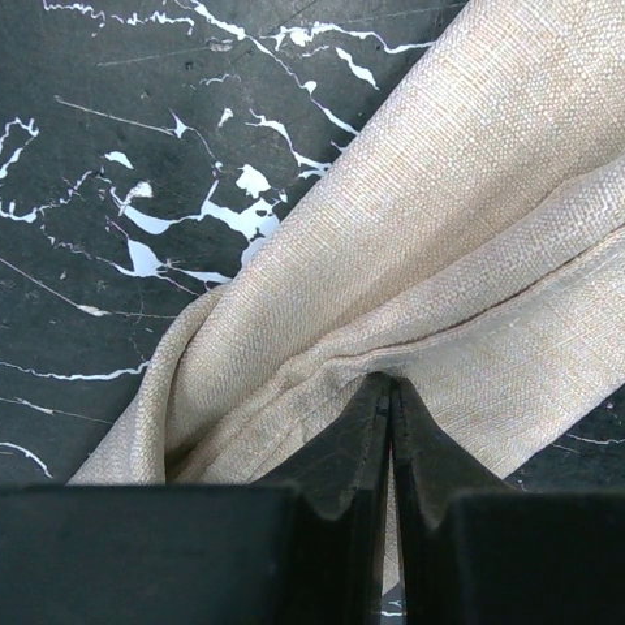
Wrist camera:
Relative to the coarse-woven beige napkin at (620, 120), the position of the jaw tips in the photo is lower.
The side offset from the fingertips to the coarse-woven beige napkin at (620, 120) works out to 52 mm to the right.
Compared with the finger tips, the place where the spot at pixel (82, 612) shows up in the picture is lower.
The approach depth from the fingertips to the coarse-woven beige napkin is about 32 mm.
